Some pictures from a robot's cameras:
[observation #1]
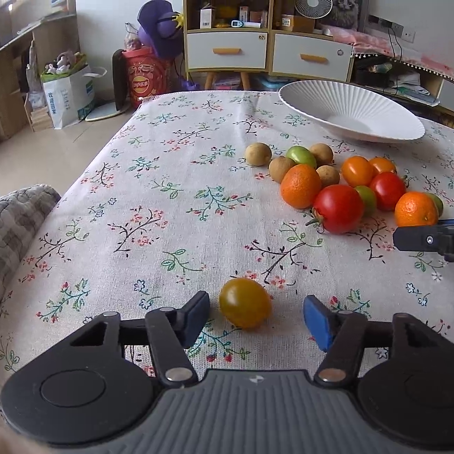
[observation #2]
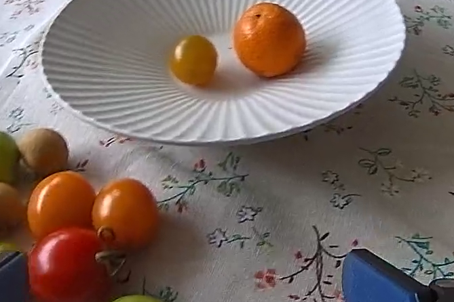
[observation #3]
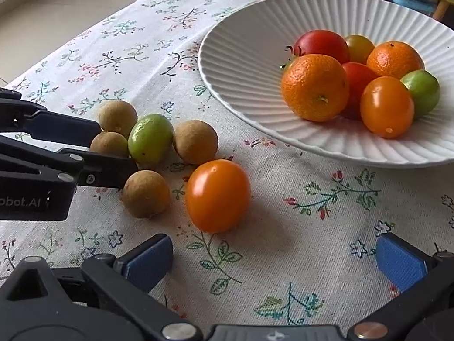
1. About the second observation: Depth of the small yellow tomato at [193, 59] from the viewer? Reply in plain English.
Relative to the camera, the small yellow tomato at [193, 59] sits at a depth of 28.0 cm.
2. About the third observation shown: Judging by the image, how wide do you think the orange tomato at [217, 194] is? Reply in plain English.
The breadth of the orange tomato at [217, 194] is about 3.2 cm.
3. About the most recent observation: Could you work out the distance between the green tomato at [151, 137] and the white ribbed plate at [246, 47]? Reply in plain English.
The segment joining the green tomato at [151, 137] and the white ribbed plate at [246, 47] has a length of 9.7 cm.
